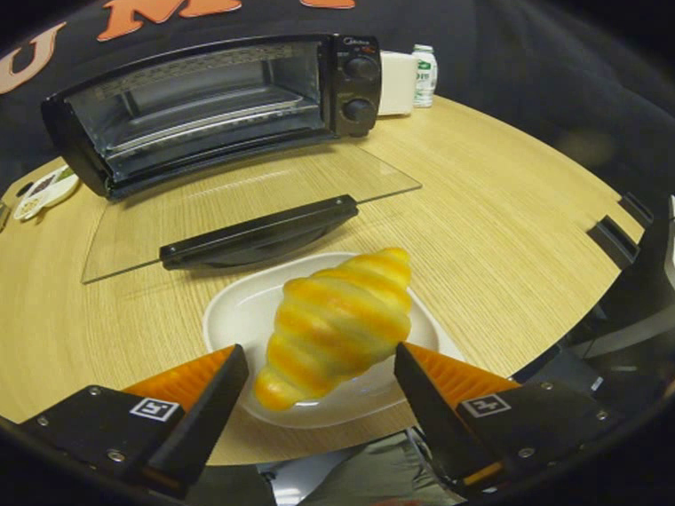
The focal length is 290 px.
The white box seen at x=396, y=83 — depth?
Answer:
14.5 in
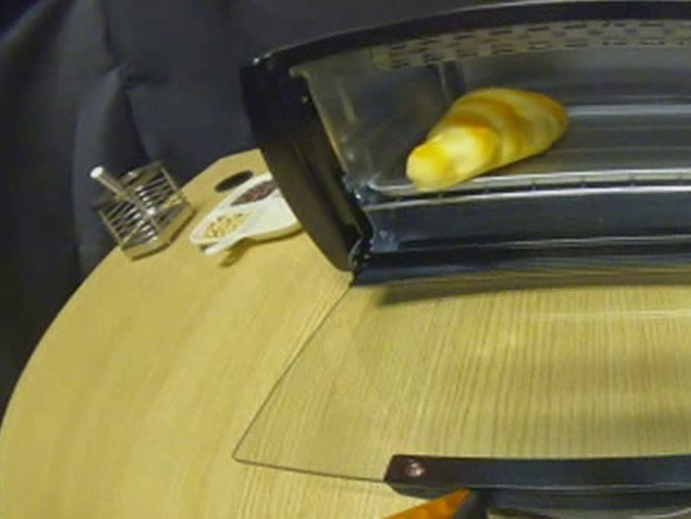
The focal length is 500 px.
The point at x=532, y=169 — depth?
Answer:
10.5 in
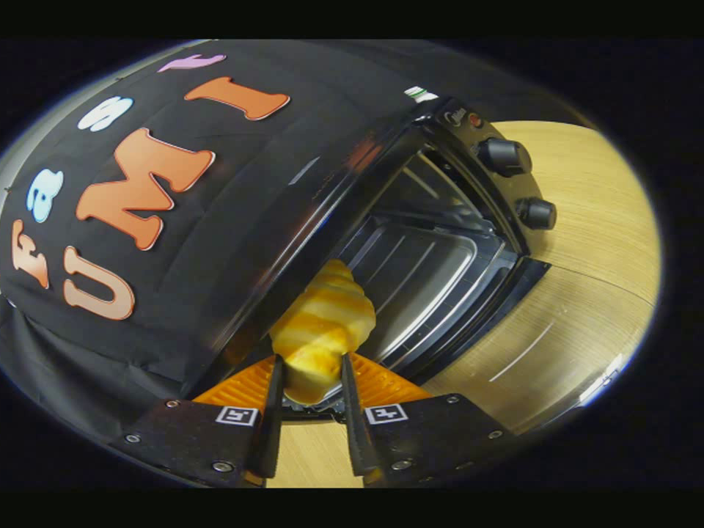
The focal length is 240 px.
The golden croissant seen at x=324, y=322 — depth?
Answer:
5.5 in
